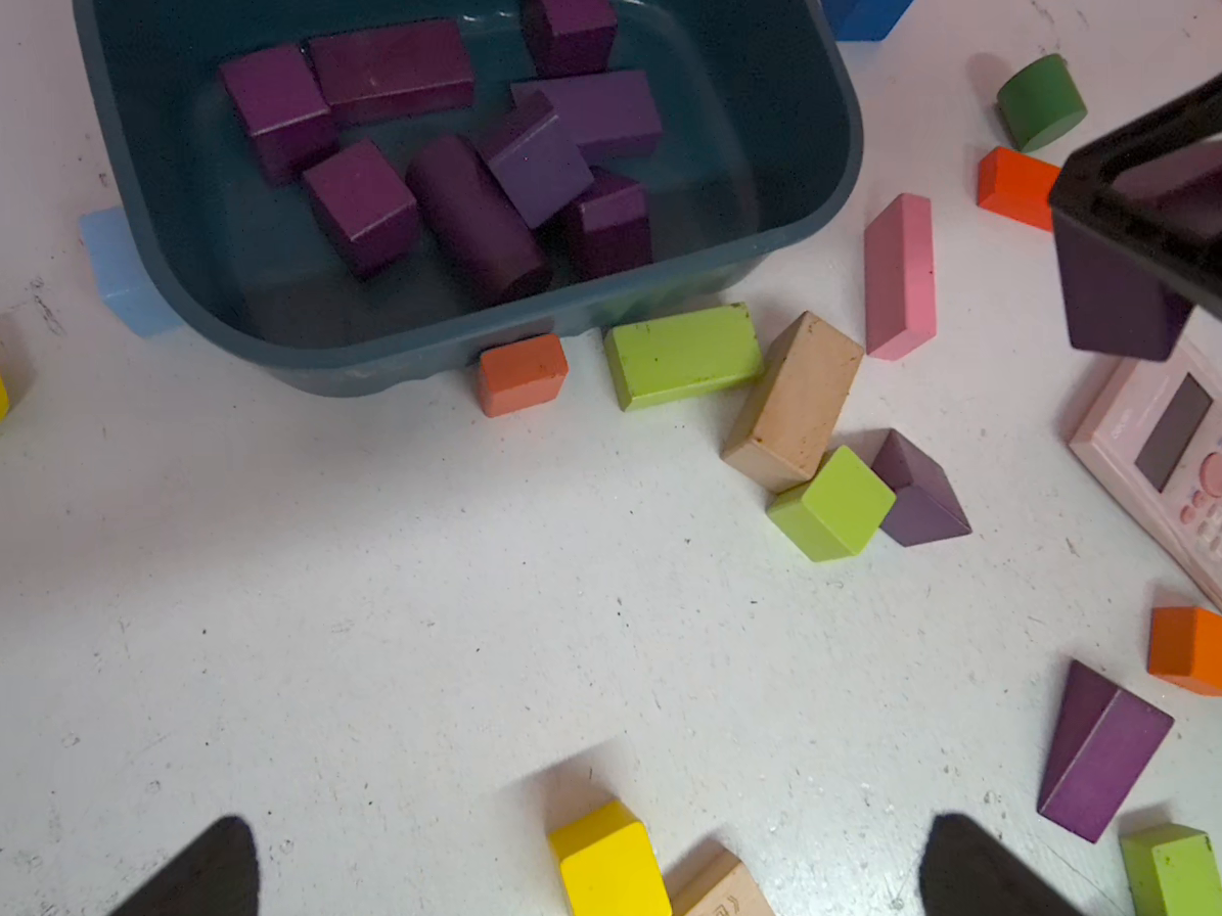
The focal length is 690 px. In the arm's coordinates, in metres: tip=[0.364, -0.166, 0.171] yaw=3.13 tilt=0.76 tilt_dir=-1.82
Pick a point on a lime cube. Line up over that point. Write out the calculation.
Lime cube: pixel (829, 504)
Where the gripper would land: (490, 745)
Error right in the image ≈ 0.119 m
Error up in the image ≈ 0.079 m
Image right, in the arm's axes = (cos(yaw), sin(yaw)) = (cos(3.13), sin(3.13)) = (-1.000, 0.012)
Image up, in the arm's axes = (-sin(yaw), cos(yaw)) = (-0.012, -1.000)
Move = error right · image right + error up · image up = 0.119 · (-1.000, 0.012) + 0.079 · (-0.012, -1.000) = (-0.120, -0.078) m
Target = tip + move = (0.364, -0.166) + (-0.120, -0.078) = (0.244, -0.244) m
Distance to move = √((-0.120)² + (-0.078)²) = 0.143 m
Lined up before moving (within 0.02 m)? 0.143 ≥ 0.02, so no
